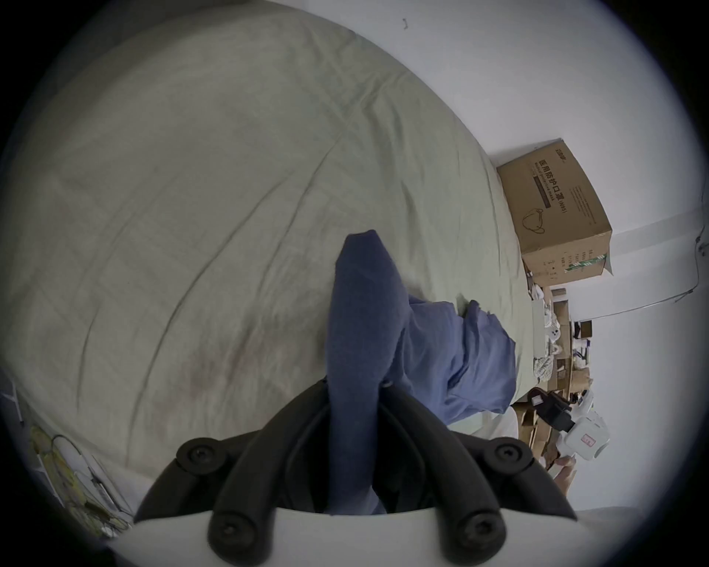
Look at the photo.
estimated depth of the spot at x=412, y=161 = 298 millimeters.
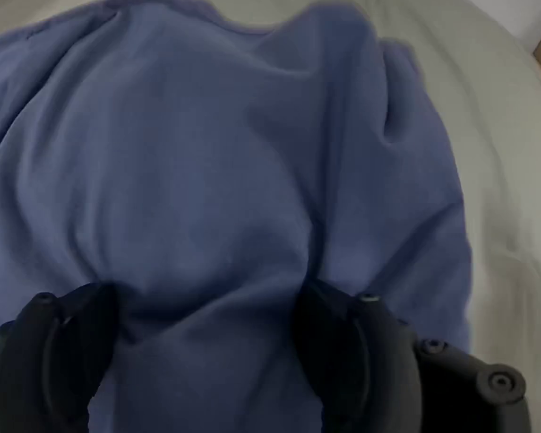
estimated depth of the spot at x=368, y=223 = 119 millimeters.
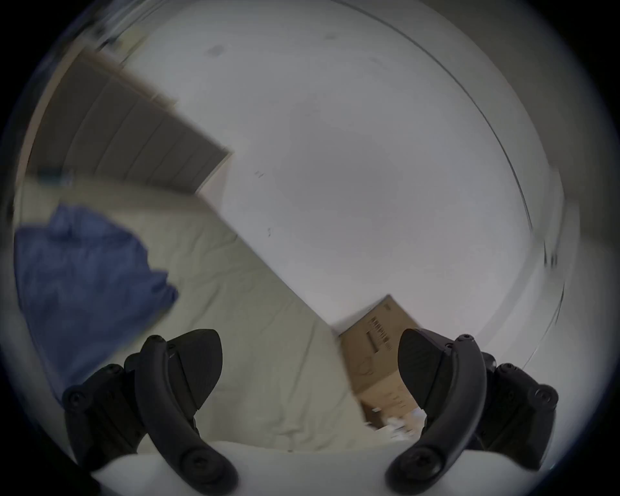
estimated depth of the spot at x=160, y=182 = 673 millimeters.
